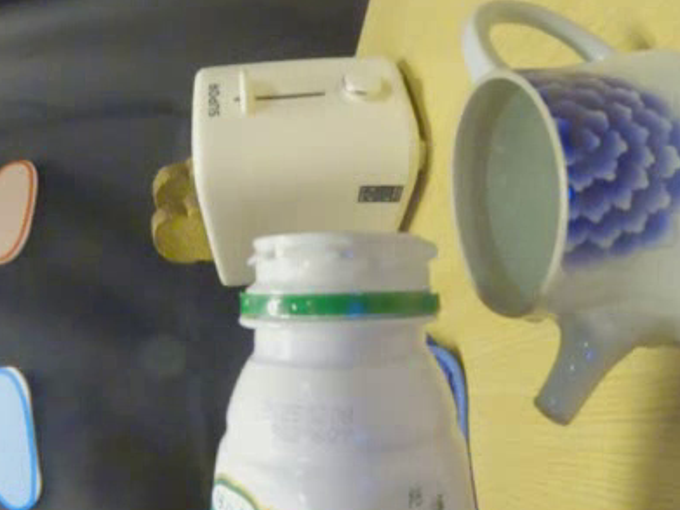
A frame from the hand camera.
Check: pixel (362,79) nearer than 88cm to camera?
yes
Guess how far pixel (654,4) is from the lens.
16.2cm
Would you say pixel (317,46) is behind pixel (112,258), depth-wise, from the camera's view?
yes
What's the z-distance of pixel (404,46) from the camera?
44.5cm
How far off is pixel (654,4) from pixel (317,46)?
52.0cm
